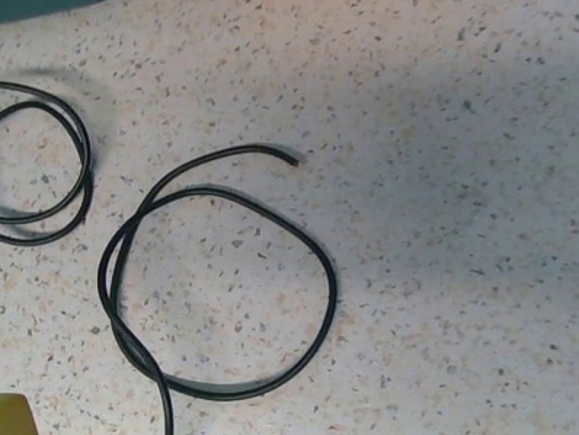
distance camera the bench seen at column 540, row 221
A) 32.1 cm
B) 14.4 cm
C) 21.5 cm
C)
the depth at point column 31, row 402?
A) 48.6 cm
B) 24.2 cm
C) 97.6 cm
B)
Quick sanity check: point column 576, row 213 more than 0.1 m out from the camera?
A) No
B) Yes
B)
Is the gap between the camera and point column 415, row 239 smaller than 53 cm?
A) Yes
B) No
A)
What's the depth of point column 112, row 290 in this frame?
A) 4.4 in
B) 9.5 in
B)
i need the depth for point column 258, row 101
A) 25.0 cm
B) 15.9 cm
A)
